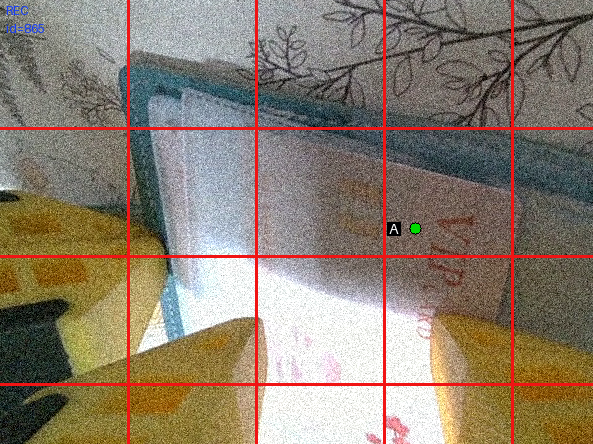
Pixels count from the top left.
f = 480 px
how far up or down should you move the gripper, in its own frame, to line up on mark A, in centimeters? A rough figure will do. up 2
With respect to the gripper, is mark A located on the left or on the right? right
